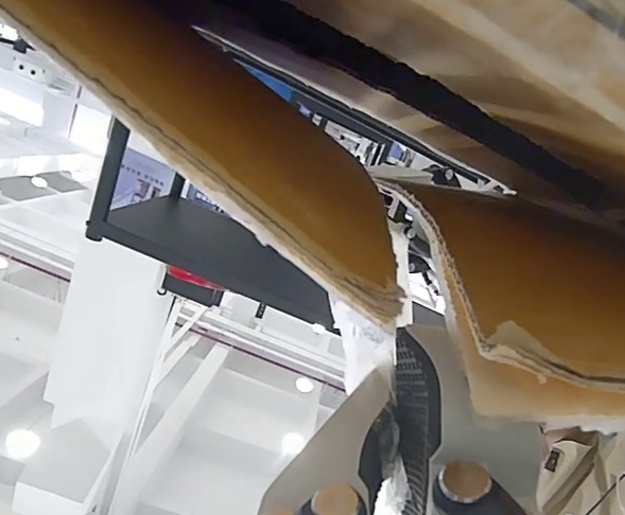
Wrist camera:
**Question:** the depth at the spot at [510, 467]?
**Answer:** 3.7 inches.

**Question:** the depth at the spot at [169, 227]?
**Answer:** 37.1 inches.

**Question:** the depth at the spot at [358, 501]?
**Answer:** 3.4 inches.

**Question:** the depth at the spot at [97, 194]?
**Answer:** 32.3 inches.

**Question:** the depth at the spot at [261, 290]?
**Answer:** 33.1 inches.

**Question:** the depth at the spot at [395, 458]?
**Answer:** 4.4 inches.

